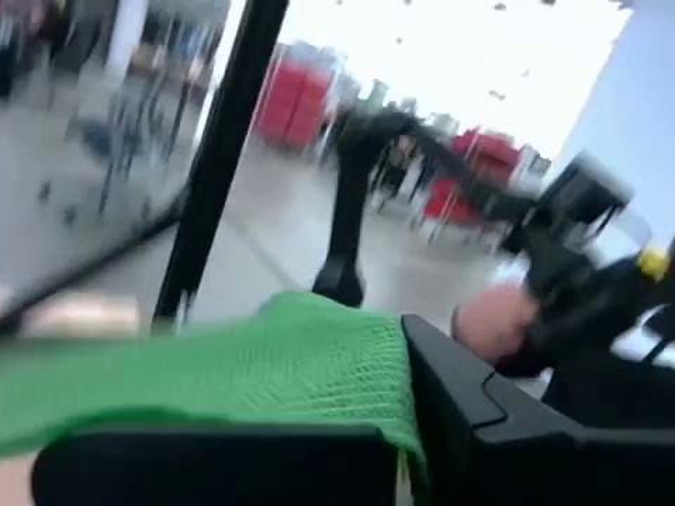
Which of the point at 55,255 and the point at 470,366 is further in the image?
the point at 55,255

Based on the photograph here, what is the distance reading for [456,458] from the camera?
0.063m

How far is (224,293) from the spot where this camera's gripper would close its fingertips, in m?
2.724

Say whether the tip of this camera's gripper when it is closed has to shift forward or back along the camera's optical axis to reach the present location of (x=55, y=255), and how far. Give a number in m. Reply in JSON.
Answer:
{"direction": "forward", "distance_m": 2.329}

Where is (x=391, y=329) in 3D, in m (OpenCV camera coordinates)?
(0.011, 0.016, 0.095)

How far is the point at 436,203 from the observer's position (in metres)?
5.182

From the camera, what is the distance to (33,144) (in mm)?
3634

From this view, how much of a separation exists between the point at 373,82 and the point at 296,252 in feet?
7.501

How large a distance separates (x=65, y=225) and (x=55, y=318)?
2.470 meters

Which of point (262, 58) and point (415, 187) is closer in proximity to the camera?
point (262, 58)

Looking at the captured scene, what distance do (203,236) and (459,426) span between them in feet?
1.713

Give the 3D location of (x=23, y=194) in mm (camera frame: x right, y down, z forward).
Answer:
(-1948, -362, 2860)

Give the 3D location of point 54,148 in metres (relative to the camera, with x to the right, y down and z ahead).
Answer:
(-2.317, -0.858, 3.772)

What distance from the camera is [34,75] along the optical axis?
403.5 cm

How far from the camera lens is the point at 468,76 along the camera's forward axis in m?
4.514

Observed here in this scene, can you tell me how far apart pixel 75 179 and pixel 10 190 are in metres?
0.548

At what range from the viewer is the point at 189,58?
403.0 cm

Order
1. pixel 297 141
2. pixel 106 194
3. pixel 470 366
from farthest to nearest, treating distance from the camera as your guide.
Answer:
1. pixel 297 141
2. pixel 106 194
3. pixel 470 366

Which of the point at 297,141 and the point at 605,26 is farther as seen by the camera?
the point at 297,141

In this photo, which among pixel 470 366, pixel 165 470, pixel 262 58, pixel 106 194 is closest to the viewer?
pixel 165 470

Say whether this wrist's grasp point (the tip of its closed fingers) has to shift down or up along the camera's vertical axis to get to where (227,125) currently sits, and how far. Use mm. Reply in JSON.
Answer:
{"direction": "up", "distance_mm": 161}

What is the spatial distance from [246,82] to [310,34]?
4798 mm

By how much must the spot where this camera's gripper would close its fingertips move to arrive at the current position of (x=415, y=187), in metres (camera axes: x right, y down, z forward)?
(0.876, -0.763, 5.053)

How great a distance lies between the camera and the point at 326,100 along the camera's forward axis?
489.8 centimetres

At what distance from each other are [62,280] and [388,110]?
44.2 centimetres

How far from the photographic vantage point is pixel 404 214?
5.195 m

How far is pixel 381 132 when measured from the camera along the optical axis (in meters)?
0.617
